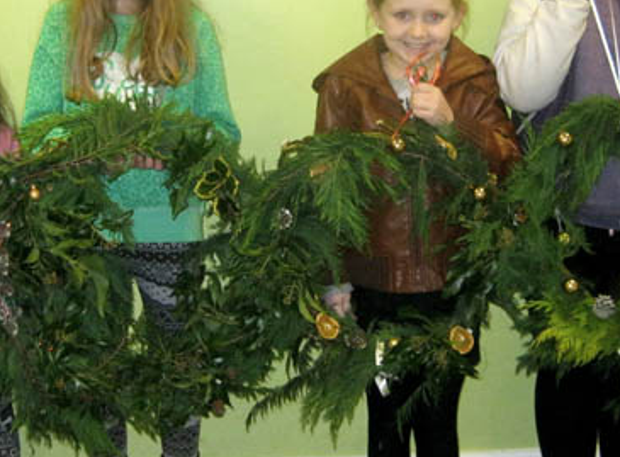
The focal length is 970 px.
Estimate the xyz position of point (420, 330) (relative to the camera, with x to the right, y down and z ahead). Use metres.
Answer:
(0.22, 0.21, 1.98)

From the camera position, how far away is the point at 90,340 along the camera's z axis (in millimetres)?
1975

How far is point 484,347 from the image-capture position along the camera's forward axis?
8.77 feet

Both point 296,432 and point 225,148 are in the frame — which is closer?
point 225,148

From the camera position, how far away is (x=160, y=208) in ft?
7.10

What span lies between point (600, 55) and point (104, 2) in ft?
3.54

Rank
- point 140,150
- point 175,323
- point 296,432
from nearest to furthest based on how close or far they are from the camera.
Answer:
point 140,150 < point 175,323 < point 296,432

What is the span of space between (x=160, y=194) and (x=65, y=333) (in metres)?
0.39

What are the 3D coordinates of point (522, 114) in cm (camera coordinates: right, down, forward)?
(48, -26, 221)

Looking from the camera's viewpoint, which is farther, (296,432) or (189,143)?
(296,432)

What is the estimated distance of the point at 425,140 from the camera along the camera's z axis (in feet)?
6.21

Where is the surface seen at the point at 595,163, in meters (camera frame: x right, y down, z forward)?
(0.55, -0.12, 1.88)

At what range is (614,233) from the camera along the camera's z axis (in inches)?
82.9

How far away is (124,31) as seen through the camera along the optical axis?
7.05 feet

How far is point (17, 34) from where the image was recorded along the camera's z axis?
2396 mm

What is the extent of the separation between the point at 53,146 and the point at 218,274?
16.6 inches

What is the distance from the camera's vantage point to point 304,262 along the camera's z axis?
75.5 inches

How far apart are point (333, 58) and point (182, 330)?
2.78 feet

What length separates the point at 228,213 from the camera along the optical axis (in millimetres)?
1904

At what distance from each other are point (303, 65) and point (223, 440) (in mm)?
1044

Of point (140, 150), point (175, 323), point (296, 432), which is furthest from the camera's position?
point (296, 432)

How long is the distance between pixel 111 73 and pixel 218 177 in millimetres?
446

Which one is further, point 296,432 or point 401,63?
point 296,432
